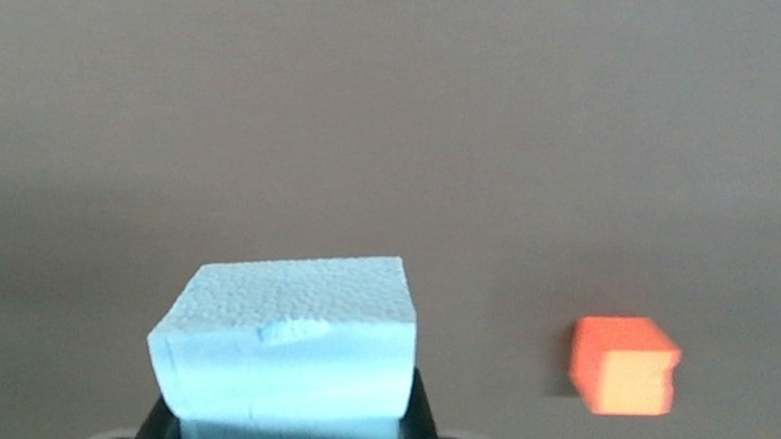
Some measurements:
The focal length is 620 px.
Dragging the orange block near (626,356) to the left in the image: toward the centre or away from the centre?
toward the centre
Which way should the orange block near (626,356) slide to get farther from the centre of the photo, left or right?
right
